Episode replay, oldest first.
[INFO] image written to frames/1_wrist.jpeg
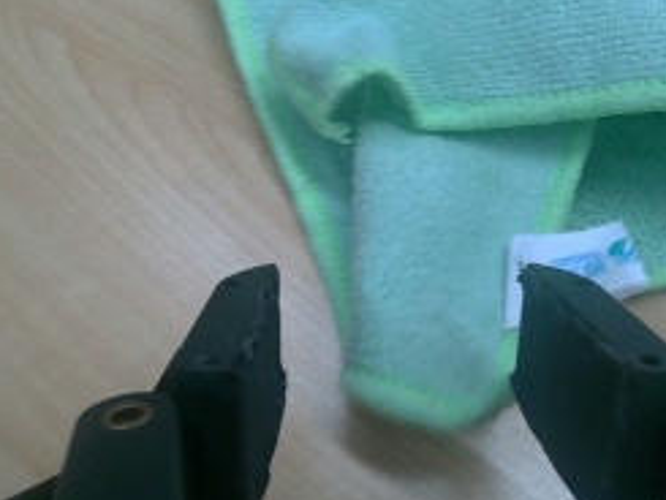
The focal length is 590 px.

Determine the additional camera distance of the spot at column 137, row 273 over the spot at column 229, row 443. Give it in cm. Approx. 8.7 cm
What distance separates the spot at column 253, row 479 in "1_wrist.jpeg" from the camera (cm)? Approx. 7.7 cm
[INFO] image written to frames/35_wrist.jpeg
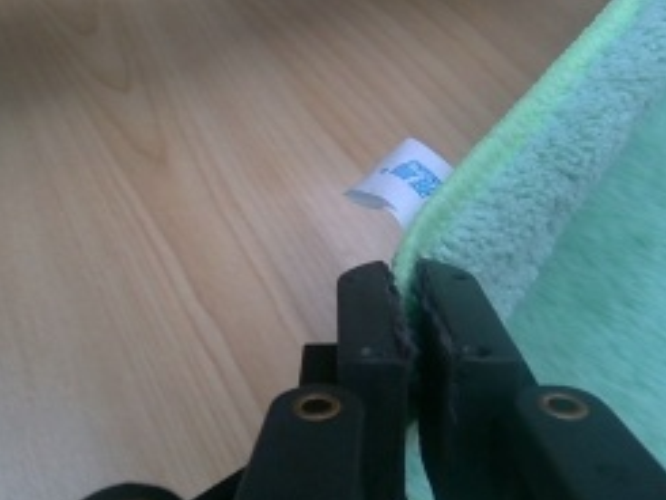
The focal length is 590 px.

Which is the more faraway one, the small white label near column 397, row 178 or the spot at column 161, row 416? The small white label near column 397, row 178
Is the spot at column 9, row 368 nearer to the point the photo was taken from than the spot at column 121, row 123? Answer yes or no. Yes
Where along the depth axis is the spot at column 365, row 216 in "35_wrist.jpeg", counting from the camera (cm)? Approx. 18.9 cm
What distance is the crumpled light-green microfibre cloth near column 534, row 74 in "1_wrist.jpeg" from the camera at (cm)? Approx. 14.4 cm
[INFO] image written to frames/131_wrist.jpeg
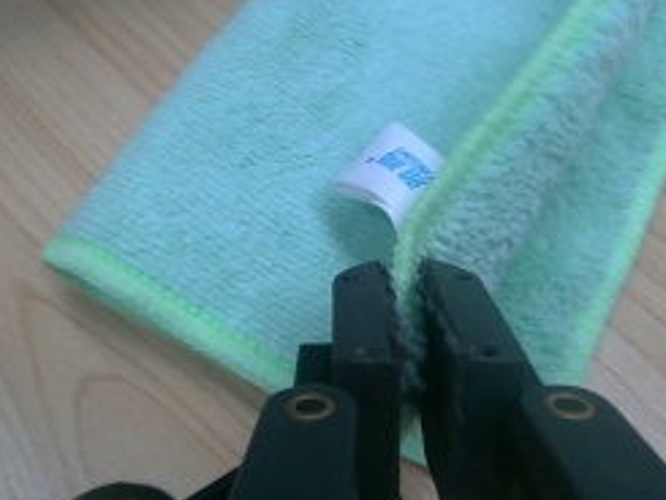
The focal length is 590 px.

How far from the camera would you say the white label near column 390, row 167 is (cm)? Approx. 11.2 cm
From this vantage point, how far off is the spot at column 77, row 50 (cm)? Approx. 18.1 cm
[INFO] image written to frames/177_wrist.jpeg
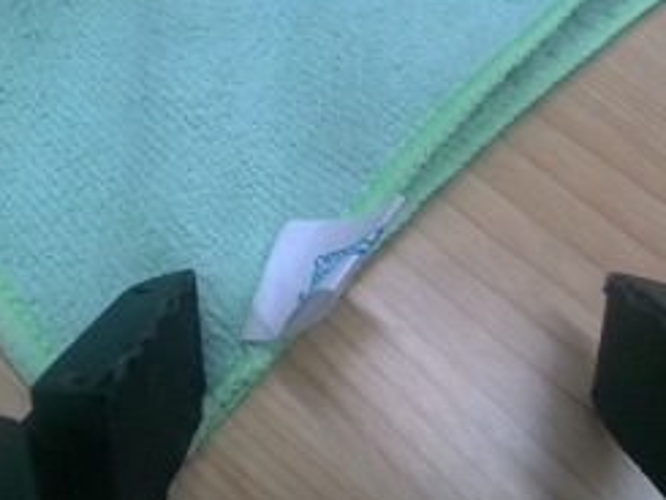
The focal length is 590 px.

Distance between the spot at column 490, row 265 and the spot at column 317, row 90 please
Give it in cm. Approx. 5.0 cm
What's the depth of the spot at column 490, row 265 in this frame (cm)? Approx. 11.4 cm
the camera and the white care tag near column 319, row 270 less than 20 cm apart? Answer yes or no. Yes
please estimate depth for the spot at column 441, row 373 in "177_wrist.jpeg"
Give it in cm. Approx. 10.5 cm
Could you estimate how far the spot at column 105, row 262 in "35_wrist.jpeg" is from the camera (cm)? Approx. 18.5 cm
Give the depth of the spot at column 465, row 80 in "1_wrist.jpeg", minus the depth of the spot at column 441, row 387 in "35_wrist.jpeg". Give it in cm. 7.2 cm
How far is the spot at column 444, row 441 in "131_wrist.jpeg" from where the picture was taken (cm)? Approx. 7.7 cm
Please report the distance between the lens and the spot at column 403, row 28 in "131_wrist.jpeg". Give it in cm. Approx. 17.2 cm
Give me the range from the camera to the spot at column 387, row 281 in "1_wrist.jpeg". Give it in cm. Approx. 13.8 cm
